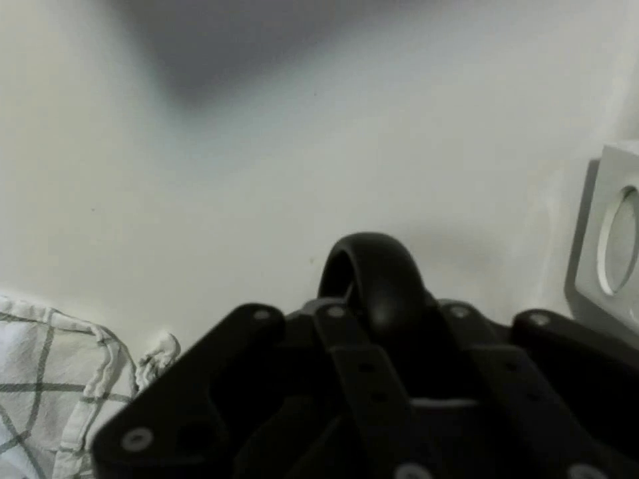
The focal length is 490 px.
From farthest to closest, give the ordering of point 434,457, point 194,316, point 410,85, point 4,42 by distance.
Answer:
1. point 194,316
2. point 410,85
3. point 4,42
4. point 434,457

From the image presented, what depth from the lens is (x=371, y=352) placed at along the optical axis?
0.339 feet

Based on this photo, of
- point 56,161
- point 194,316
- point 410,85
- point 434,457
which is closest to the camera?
point 434,457

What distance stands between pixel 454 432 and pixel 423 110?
0.708 feet

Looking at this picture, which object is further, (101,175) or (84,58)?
(101,175)

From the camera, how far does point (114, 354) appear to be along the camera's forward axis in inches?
11.25

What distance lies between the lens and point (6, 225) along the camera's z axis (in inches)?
9.89

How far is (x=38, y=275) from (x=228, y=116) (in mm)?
140

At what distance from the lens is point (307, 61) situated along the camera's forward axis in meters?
0.251

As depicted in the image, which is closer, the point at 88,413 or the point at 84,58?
the point at 84,58

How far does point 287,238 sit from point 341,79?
0.307 feet

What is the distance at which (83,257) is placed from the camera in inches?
10.49

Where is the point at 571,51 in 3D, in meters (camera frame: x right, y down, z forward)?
(0.138, -0.104, 0.280)

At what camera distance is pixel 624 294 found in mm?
283

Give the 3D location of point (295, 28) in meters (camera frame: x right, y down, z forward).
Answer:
(-0.012, -0.106, 0.244)

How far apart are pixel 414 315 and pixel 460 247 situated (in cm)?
19.7

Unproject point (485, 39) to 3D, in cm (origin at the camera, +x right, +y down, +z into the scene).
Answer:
(8.8, -10.6, 26.7)

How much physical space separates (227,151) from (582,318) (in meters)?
0.272

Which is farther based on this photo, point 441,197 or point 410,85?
point 441,197

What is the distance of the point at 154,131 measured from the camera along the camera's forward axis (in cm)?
24.9

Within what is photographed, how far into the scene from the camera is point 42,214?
253 millimetres

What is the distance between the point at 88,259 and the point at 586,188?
30.2cm

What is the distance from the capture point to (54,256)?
26.3cm
